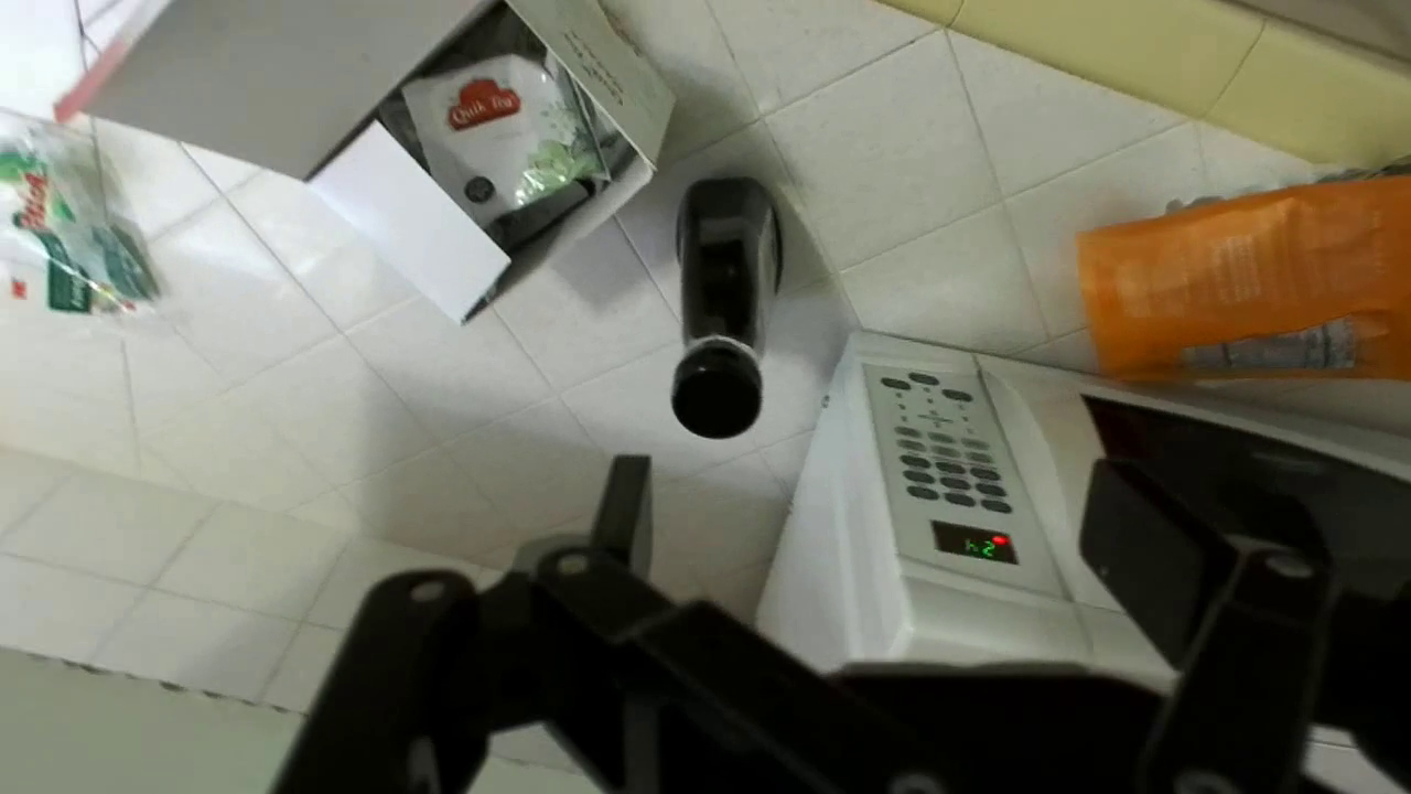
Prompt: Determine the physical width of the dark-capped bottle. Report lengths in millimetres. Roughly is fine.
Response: 45 mm

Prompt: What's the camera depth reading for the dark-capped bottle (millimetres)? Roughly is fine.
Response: 407 mm

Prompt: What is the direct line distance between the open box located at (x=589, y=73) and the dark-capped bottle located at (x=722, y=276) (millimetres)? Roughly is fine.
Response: 113 mm

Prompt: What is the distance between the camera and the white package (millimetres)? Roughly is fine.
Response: 388 mm

